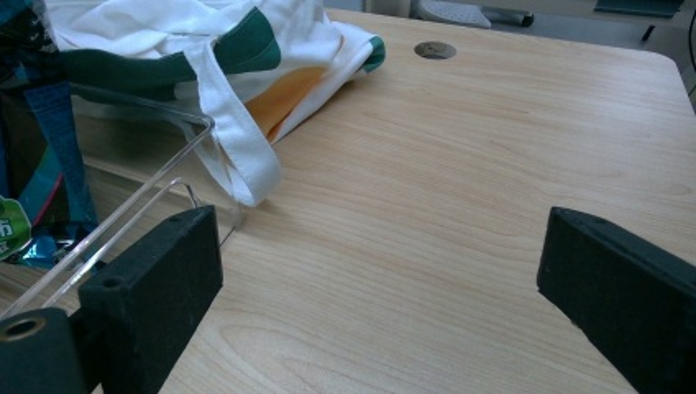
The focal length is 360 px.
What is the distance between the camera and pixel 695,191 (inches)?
I'd say 9.8 in.

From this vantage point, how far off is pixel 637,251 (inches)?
Somewhere near 2.8 in.

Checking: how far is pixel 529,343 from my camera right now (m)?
Maybe 0.180 m.

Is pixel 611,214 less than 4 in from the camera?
No.

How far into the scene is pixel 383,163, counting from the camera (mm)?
Roughly 279 mm from the viewpoint.

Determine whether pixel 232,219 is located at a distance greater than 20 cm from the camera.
Yes.

